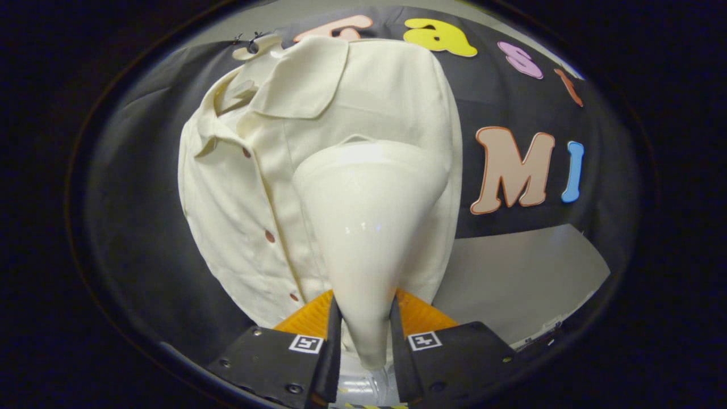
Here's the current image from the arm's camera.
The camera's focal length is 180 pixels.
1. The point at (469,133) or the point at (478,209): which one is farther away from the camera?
The point at (478,209).
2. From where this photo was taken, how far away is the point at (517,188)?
Around 39.6 centimetres.
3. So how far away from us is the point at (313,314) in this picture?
Around 9.2 centimetres.
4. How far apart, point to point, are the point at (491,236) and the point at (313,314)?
Around 38.9 centimetres.
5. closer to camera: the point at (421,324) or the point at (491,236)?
The point at (421,324).
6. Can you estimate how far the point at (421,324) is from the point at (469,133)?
Around 47.5 centimetres.
